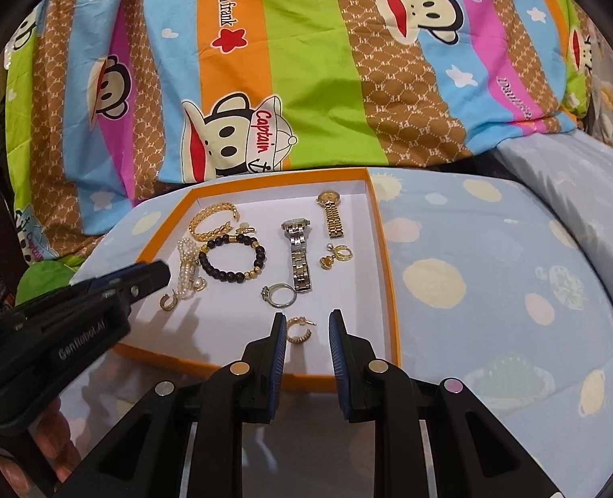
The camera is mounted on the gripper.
Please determine how far apart the spot at pixel column 131, row 84 and the spot at pixel column 418, row 248 are. In cm, please.
70.4 cm
For my depth test, please say which of the spot at pixel column 131, row 84 and the spot at pixel column 427, row 366 is the farther object.
The spot at pixel column 131, row 84
Tell me the distance from the camera to the spot at pixel column 467, row 173. In cm, please.
32.8 cm
Give the 3D distance separating the spot at pixel column 427, row 366 and the spot at pixel column 423, row 373. In cm, please.
0.5 cm
Camera distance of the spot at pixel column 127, row 285? In cm, please.
10.6 cm
Could you check which is nearer to the camera, the spot at pixel column 418, row 248 or the spot at pixel column 466, row 280?
The spot at pixel column 466, row 280
Compute the depth of the spot at pixel column 423, row 373 in camera coordinates. In cm, please.
11.6 cm
what is distance between the spot at pixel column 466, row 280 and the spot at pixel column 467, row 173
In cm, please.
26.5 cm
